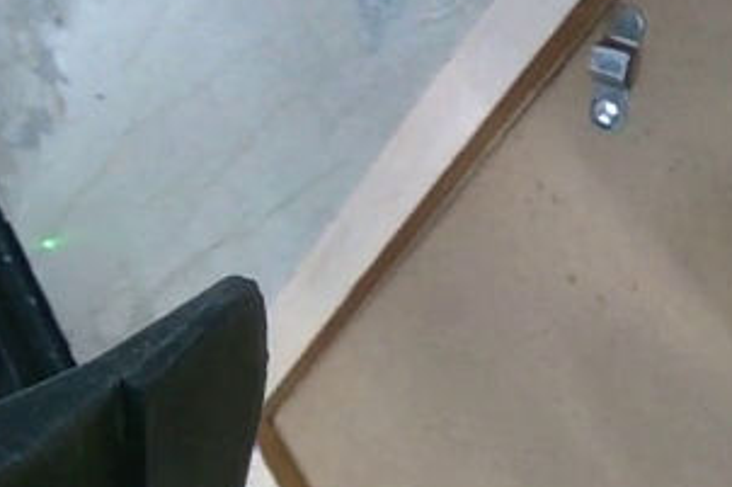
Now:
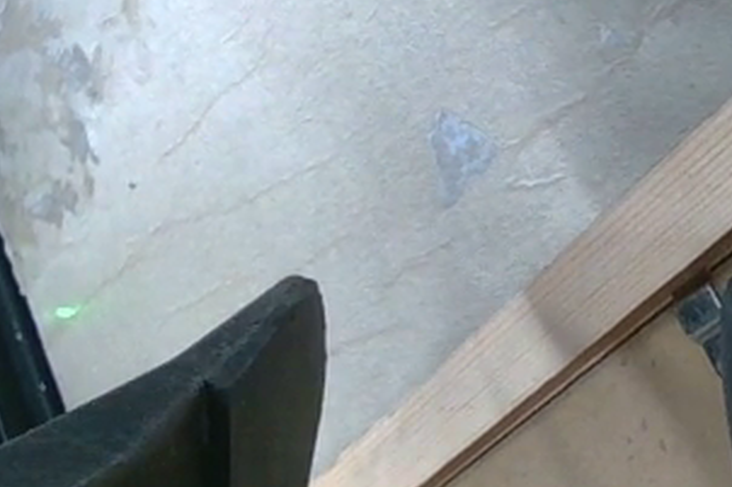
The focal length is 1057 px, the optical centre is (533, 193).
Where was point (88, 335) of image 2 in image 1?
[70, 242]
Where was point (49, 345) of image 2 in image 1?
[35, 263]
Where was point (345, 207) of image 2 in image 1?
[287, 71]
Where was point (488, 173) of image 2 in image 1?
[403, 14]
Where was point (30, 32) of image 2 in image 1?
out of view
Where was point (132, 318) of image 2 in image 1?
[109, 216]
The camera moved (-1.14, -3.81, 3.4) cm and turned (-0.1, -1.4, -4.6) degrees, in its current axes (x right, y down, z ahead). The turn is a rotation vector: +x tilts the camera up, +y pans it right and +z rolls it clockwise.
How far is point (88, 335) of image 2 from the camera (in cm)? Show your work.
In image 1: (70, 242)
Lens distortion: small
With the camera's turn undone = (70, 242) rotated by (0.1, 1.4, 4.6) degrees = (98, 204)
Disparity in y = 204 - 335 = -131 px
Pixels from centre = 204 - 193 = 11 px
Depth = (focal length × move down - pixels from centre × move ahead) / disparity = (1057 × (-3.81) - 11 × 3.4) / (-131) = (-4027.17 - 37.4) / (-131) = -4064.57 / (-131) = 31.0 cm
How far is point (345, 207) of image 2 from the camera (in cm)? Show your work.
In image 1: (287, 71)
Lens distortion: small
With the camera's turn undone = (287, 71) rotated by (0.1, 1.4, 4.6) degrees = (325, 52)
Disparity in y = 52 - 207 = -155 px
Pixels from centre = 52 - 193 = -141 px
Depth = (focal length × move down - pixels from centre × move ahead) / disparity = (1057 × (-3.81) - (-141) × 3.4) / (-155) = (-4027.17 - (-479.4)) / (-155) = -3547.77 / (-155) = 22.9 cm
